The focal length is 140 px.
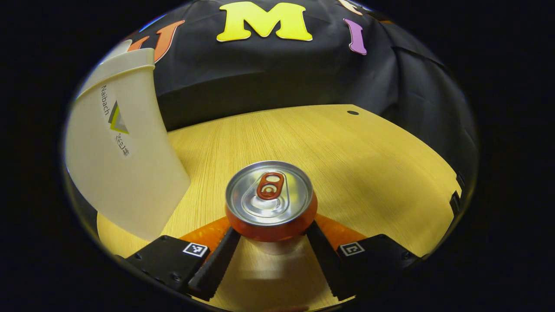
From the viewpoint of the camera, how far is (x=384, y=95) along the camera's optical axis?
0.527 metres

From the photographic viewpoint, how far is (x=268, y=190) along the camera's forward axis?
0.086 metres

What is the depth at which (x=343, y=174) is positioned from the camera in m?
0.227

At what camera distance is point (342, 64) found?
40.7 centimetres

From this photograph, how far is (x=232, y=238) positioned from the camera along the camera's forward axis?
0.300 feet

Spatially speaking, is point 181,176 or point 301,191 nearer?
point 301,191

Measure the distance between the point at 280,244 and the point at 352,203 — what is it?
0.149 meters

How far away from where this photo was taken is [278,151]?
11.61 inches

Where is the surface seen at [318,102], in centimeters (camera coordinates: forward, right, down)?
(52.9, 18.0, -27.5)

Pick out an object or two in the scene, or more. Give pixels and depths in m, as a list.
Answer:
- wooden bench (368, 164): 0.242 m
- orange aluminium pop can (269, 202): 0.081 m

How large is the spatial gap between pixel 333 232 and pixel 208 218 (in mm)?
172

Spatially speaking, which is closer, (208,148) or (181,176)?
(181,176)

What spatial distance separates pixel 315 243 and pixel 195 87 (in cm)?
50.7

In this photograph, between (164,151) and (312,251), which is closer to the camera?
(312,251)

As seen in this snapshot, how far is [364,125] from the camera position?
0.388 metres

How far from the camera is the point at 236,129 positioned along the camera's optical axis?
39.5 cm

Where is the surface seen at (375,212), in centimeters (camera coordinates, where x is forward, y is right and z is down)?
(15.8, 15.2, 9.3)

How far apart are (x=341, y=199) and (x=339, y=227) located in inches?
4.00
